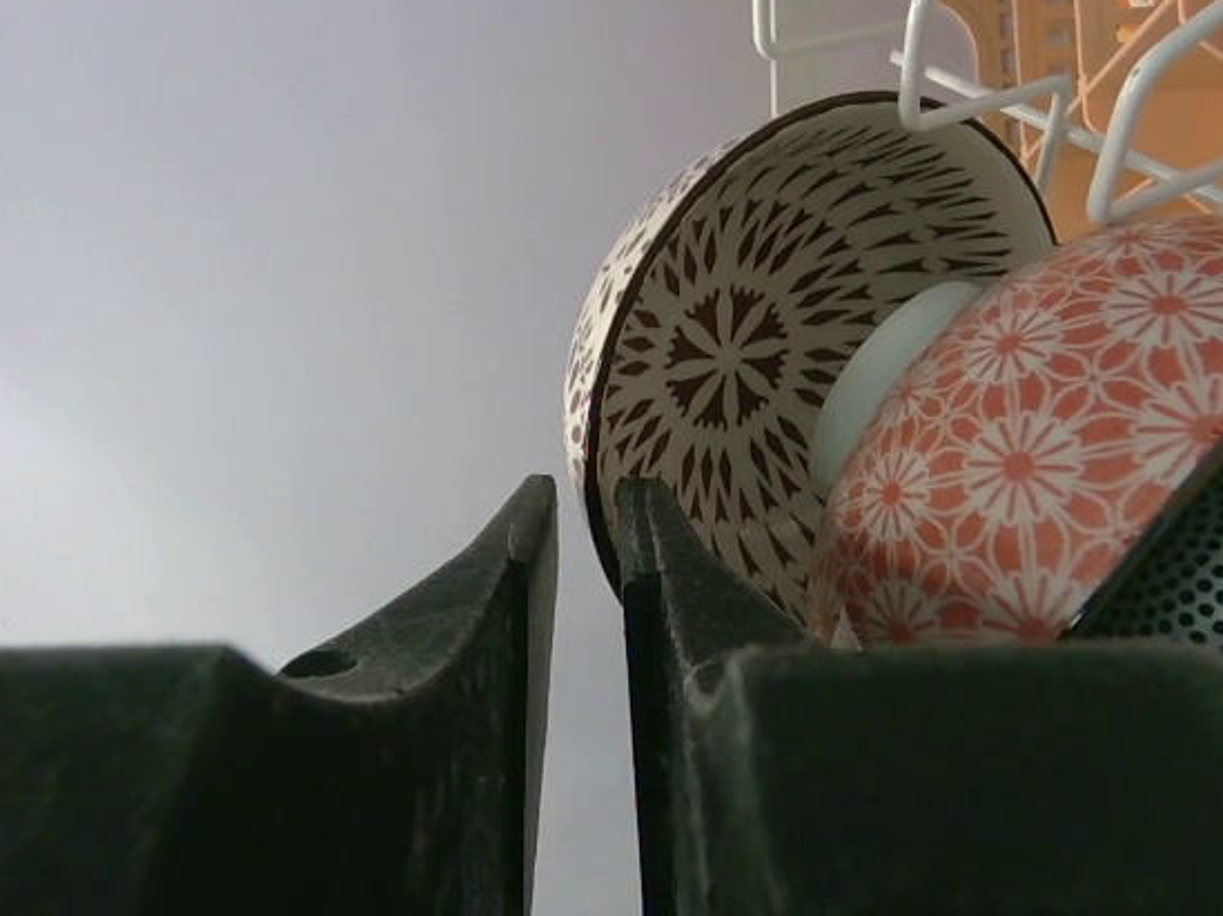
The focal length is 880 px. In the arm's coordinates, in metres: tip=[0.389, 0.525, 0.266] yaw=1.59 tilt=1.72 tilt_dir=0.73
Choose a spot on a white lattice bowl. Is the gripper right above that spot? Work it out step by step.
White lattice bowl: pixel (727, 313)
Spot straight below the gripper: (589, 492)
Offset right in the picture ≈ 0.030 m
Offset up in the picture ≈ -0.032 m, after correcting for the viewing angle (in raw pixels, the point is above the landing spot)
Picture right, in the arm's axes = (cos(yaw), sin(yaw)) = (cos(1.59), sin(1.59)) = (-0.019, 1.000)
Picture up, in the arm's axes = (-sin(yaw), cos(yaw)) = (-1.000, -0.019)
Move = offset right × picture right + offset up × picture up = 0.030 × (-0.019, 1.000) + (-0.032) × (-1.000, -0.019) = (0.031, 0.031) m
Target = tip + move = (0.389, 0.525) + (0.031, 0.031) = (0.420, 0.556) m
Distance to move = √(0.031² + 0.031²) = 0.044 m
Lined up (within 0.02 m)? 0.044 ≥ 0.02, so no
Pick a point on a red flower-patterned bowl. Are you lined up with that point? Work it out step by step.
Red flower-patterned bowl: pixel (1014, 424)
Spot straight below the gripper: (589, 492)
Offset right in the picture ≈ -0.031 m, after correcting for the viewing angle (in raw pixels, the point is right of the landing spot)
Offset up in the picture ≈ -0.015 m, after correcting for the viewing angle (in raw pixels, the point is above the landing spot)
Picture right, in the arm's axes = (cos(yaw), sin(yaw)) = (cos(1.59), sin(1.59)) = (-0.019, 1.000)
Picture up, in the arm's axes = (-sin(yaw), cos(yaw)) = (-1.000, -0.019)
Move = offset right × picture right + offset up × picture up = -0.031 × (-0.019, 1.000) + (-0.015) × (-1.000, -0.019) = (0.016, -0.031) m
Target = tip + move = (0.389, 0.525) + (0.016, -0.031) = (0.405, 0.494) m
Distance to move = √(0.016² + (-0.031)²) = 0.035 m
Lined up (within 0.02 m)? 0.035 ≥ 0.02, so no
